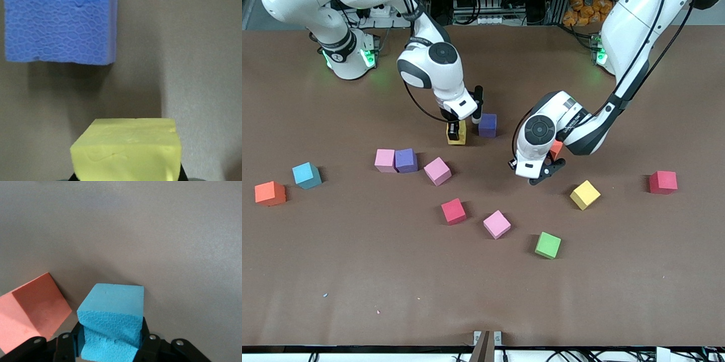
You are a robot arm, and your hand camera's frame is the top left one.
Is it the case that the clamped yellow block at <127, 166> lies farther from the camera than the spot at pixel <144, 11>? Answer yes or no.
no

Which has the larger distance to the camera, the spot at pixel <83, 57> or the spot at pixel <168, 11>?
the spot at pixel <168, 11>

Depth reading at the spot at pixel <64, 177>? A rough figure will do.
approx. 208 mm

From the clamped yellow block at <127, 166>, how far is the spot at pixel <80, 31>? A rough figure will do.
approx. 83 mm

Is the separation between the spot at pixel <80, 31> and the camera under 210 mm? Answer yes or no.
yes

